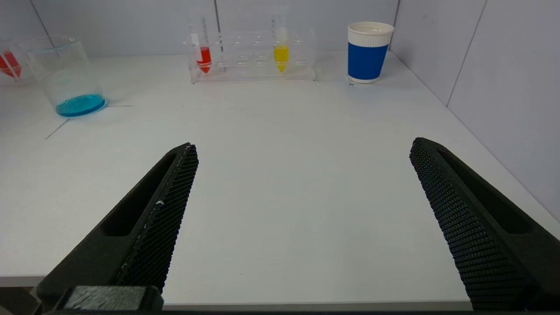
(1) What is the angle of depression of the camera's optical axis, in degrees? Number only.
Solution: 38
